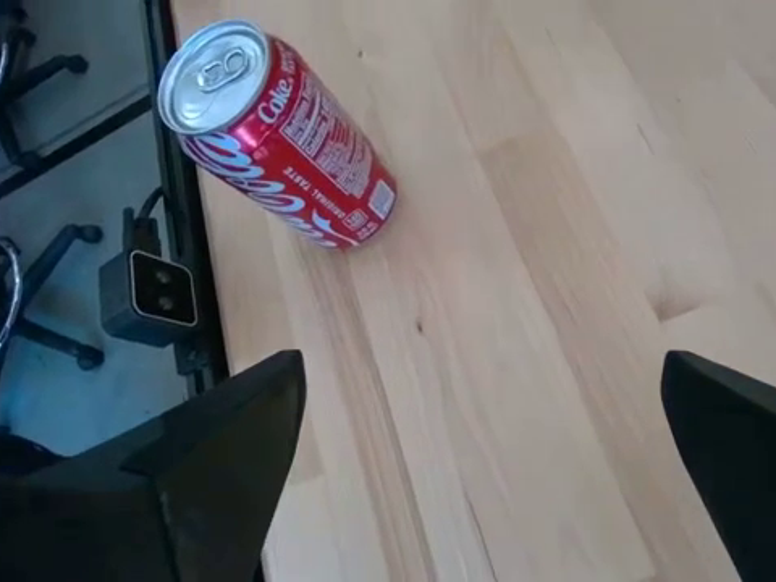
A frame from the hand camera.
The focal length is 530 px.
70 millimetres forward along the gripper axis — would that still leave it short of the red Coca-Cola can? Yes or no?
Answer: Yes
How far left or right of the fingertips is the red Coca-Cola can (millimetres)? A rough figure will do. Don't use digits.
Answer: Left eighty-four millimetres
